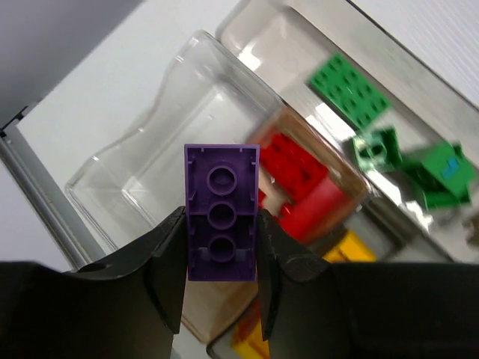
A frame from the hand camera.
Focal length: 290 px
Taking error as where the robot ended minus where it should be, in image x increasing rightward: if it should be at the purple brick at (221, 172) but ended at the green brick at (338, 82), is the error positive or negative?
positive
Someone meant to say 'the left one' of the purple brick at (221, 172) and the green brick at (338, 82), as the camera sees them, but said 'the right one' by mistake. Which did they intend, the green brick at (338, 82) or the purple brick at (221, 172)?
the purple brick
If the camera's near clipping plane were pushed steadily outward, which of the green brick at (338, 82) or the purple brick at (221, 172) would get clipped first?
the purple brick
